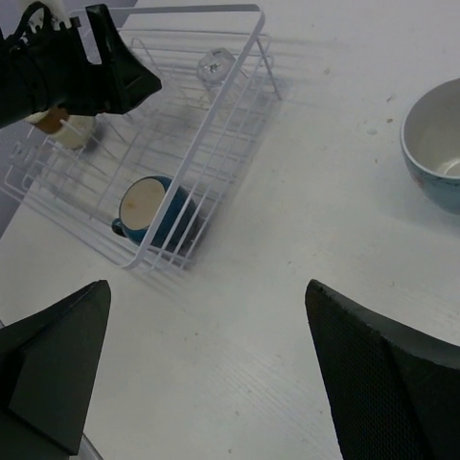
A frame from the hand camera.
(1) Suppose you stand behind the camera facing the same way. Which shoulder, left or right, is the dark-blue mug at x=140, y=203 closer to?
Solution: Left.
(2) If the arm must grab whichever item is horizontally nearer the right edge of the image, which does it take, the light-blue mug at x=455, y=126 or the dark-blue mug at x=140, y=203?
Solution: The light-blue mug.
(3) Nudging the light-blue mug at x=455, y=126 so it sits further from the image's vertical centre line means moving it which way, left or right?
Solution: Right.
